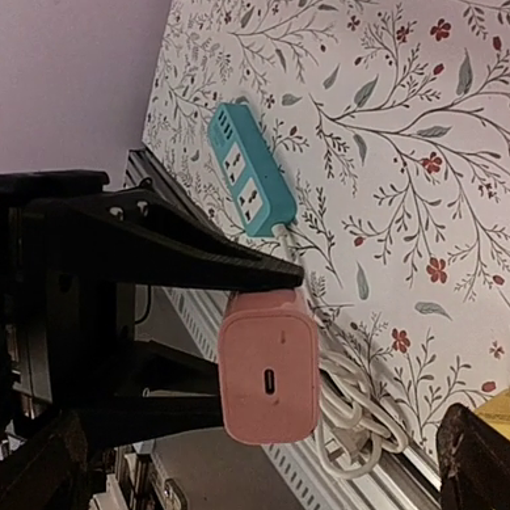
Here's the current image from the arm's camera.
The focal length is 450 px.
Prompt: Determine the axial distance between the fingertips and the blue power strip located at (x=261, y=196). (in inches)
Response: 13 inches

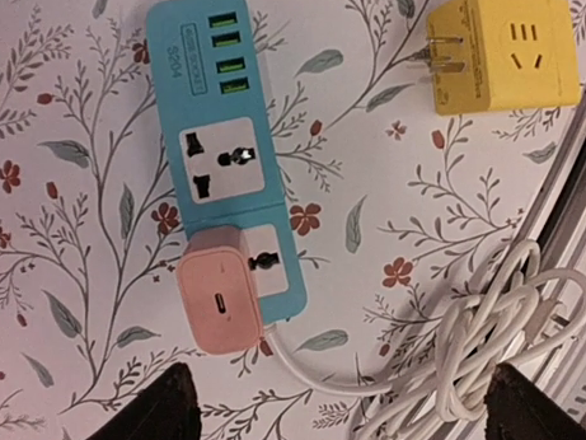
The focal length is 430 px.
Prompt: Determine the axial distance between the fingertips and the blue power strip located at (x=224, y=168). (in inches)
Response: 4 inches

